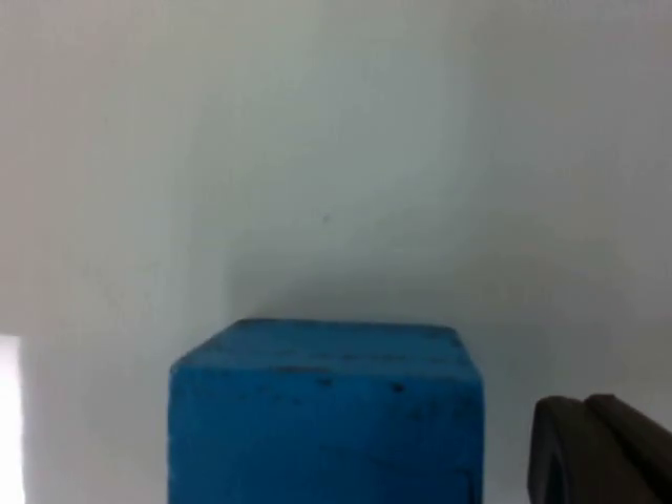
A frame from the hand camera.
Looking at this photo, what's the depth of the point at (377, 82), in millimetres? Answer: 145 millimetres
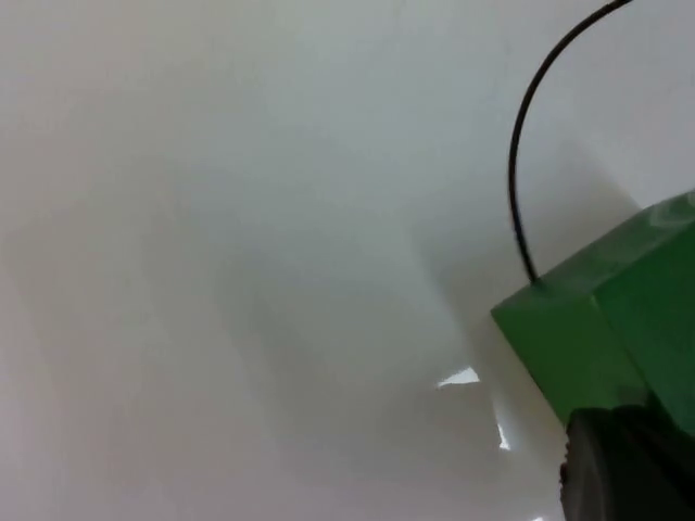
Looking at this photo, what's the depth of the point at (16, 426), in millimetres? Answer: 148 millimetres
